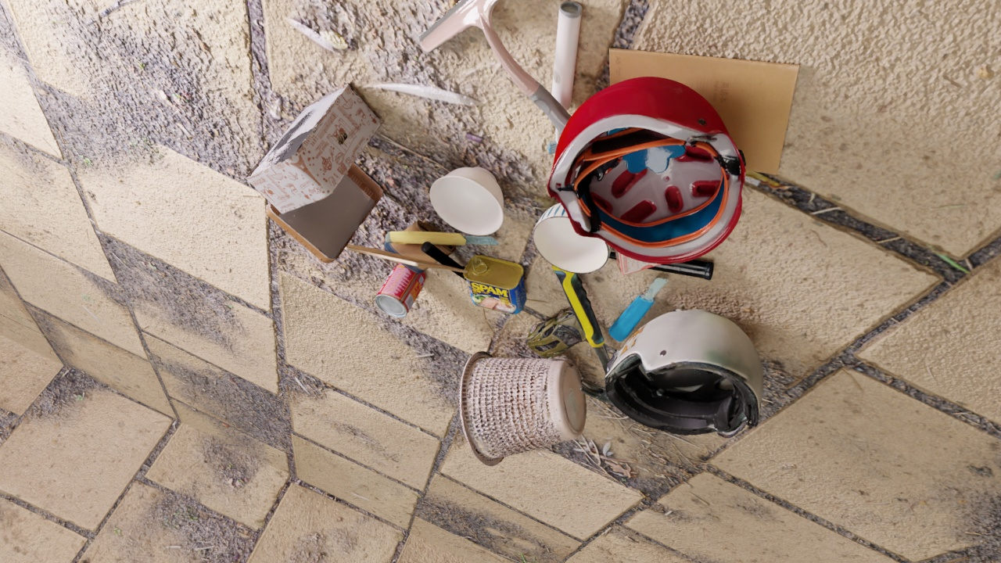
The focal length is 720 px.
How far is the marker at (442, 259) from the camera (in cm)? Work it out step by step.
Edges: (421, 245), (464, 278)
Actual span parallel to the image plane ≈ 9.3 cm
Apparent span = √((464 − 421)² + (278 − 245)²) = 54 px
Depth = focal length × actual span ÷ apparent span = 720 × 9.3 ÷ 54 = 124.0 cm
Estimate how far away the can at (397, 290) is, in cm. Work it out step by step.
Edges: (414, 266), (386, 313)
Actual span parallel to the image plane ≈ 10.2 cm
Apparent span = √((414 − 386)² + (313 − 266)²) = 55 px
Depth = focal length × actual span ÷ apparent span = 720 × 10.2 ÷ 55 = 133.5 cm
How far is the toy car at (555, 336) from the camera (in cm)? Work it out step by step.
Edges: (528, 348), (578, 320)
Actual span parallel to the image plane ≈ 10.4 cm
Apparent span = √((578 − 528)² + (348 − 320)²) = 57 px
Depth = focal length × actual span ÷ apparent span = 720 × 10.4 ÷ 57 = 131.4 cm
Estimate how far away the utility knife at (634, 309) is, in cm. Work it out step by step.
Edges: (665, 277), (612, 339)
Actual span parallel to the image plane ≈ 13.3 cm
Apparent span = √((665 − 612)² + (339 − 277)²) = 82 px
Depth = focal length × actual span ÷ apparent span = 720 × 13.3 ÷ 82 = 116.8 cm
